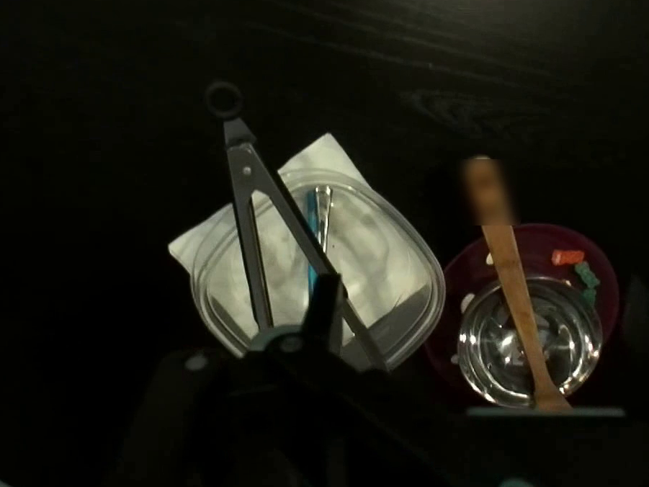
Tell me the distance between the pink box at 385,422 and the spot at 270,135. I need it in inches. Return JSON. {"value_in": null}
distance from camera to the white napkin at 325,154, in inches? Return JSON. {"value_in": 16.6}
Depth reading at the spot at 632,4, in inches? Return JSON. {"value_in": 15.4}
